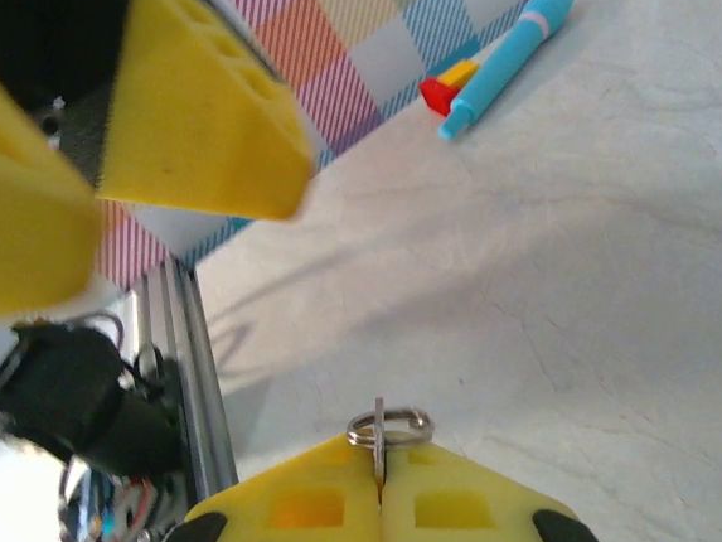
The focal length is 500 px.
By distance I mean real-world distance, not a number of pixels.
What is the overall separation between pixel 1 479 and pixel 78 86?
576mm

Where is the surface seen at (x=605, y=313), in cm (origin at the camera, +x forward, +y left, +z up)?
(30.7, -15.4, -2.7)

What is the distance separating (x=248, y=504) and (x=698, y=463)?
251 millimetres

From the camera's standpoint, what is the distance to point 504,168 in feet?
1.475

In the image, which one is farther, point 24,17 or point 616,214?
point 616,214

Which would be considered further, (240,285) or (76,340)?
(240,285)

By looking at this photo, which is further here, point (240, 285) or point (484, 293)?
point (240, 285)

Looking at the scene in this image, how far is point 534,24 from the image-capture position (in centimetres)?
52.9

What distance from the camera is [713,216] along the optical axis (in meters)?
0.312

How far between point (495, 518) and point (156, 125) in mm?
113

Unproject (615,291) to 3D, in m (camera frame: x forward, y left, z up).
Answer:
(0.313, -0.164, -0.013)

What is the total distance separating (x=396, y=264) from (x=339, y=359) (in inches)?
3.91

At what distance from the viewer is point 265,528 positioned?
6.3 cm

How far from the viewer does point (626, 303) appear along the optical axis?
30.4 centimetres

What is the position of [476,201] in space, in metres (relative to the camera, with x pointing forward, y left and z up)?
(0.439, -0.103, 0.062)

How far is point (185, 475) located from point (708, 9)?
2.028 feet

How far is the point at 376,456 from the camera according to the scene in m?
0.076

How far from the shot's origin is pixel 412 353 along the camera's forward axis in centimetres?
36.4

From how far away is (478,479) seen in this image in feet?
0.234

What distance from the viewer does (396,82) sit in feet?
2.254

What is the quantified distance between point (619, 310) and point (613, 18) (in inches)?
15.09

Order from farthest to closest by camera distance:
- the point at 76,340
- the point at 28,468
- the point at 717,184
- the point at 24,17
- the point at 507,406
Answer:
1. the point at 28,468
2. the point at 76,340
3. the point at 717,184
4. the point at 507,406
5. the point at 24,17

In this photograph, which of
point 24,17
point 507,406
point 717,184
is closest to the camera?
point 24,17
